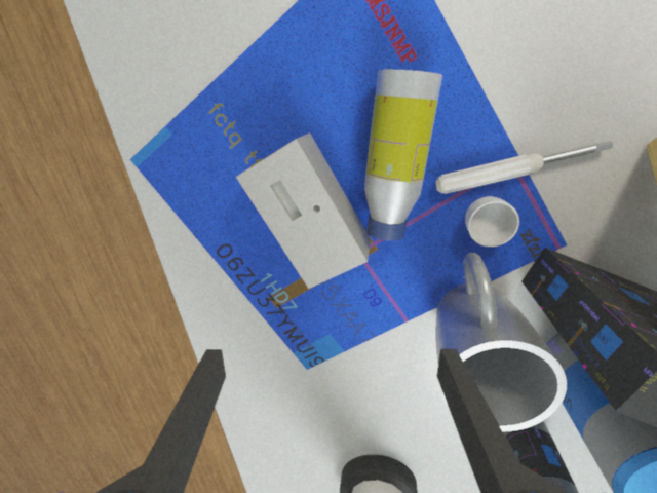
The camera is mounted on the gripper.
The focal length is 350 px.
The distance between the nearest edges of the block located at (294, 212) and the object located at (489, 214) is 7.8 cm.
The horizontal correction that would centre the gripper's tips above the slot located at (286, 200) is 5.7 cm.
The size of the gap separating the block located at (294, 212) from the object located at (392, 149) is 0.5 cm.
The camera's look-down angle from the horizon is 66 deg.
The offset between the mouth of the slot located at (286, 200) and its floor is 0.4 cm.
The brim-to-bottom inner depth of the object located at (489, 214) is 1.6 cm.
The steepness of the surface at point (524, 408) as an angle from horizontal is 89 deg.
